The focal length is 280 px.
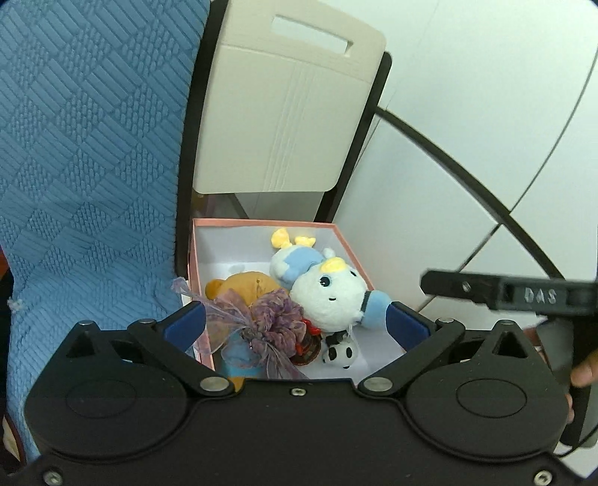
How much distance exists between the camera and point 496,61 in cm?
34.7

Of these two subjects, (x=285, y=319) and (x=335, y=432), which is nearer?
(x=335, y=432)

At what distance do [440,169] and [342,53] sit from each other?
0.945 ft

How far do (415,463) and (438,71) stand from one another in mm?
632

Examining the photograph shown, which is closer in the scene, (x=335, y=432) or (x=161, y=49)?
(x=335, y=432)

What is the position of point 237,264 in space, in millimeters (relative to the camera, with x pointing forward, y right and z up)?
(581, -134, -49)

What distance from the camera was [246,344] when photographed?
0.35 meters

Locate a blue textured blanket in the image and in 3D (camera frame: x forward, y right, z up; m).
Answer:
(86, 149), at (0.314, -0.322, 0.137)

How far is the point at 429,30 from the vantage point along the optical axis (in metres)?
0.44

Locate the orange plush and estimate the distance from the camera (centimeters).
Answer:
(243, 286), 40.7 centimeters

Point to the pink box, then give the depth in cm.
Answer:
[261,223], 55.3 cm

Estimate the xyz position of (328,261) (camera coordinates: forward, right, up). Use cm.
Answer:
(45.3, 4.5, -3.4)

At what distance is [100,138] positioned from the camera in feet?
1.03

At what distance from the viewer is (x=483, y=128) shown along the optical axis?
1.342 ft

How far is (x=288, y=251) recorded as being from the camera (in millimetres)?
517

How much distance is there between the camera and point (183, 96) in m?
0.33

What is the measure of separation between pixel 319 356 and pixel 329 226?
10.80 inches

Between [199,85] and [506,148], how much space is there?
1.681 feet

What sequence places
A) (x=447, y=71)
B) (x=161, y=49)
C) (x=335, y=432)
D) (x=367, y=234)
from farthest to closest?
(x=367, y=234) → (x=447, y=71) → (x=161, y=49) → (x=335, y=432)

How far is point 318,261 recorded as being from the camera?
0.50 m
